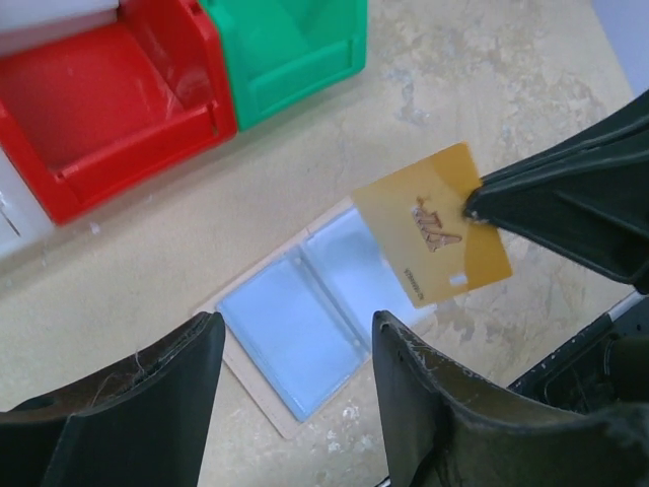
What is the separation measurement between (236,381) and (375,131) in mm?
226

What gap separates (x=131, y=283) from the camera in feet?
0.86

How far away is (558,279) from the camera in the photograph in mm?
417

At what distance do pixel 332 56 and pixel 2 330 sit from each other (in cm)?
26.6

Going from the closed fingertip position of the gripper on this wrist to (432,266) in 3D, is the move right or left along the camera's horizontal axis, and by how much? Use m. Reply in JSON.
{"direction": "right", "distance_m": 0.063}

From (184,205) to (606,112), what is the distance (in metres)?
0.50

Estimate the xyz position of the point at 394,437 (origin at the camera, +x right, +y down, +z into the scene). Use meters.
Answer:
(0.017, 0.048, 0.107)

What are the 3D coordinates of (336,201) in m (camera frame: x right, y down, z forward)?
(0.009, -0.032, 0.335)

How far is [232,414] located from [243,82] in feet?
0.67

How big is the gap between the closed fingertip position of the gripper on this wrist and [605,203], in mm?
140

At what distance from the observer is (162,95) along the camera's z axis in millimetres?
294

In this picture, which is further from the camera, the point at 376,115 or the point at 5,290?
the point at 376,115

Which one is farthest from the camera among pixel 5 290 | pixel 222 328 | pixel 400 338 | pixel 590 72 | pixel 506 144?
pixel 590 72

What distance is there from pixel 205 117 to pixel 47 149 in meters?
0.10

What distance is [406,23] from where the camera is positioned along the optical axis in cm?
40.9

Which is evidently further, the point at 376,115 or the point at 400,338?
the point at 376,115

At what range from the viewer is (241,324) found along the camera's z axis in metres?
0.28

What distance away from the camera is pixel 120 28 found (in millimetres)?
292

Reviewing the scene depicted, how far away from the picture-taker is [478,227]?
203 millimetres

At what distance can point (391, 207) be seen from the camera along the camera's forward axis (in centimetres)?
20.0

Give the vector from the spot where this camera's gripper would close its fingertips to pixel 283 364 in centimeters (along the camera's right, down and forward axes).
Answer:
(-1.7, 5.3, 13.8)

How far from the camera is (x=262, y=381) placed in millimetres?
282

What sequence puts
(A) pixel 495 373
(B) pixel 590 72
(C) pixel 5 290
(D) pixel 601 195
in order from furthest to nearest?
(B) pixel 590 72
(A) pixel 495 373
(C) pixel 5 290
(D) pixel 601 195

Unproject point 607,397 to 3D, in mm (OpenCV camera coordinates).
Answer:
(253, 138, 388)

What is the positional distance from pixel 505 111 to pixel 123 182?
0.37 meters

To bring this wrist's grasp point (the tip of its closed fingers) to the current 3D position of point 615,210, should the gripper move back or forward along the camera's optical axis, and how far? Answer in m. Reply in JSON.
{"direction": "forward", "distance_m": 0.036}

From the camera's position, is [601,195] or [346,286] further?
[346,286]
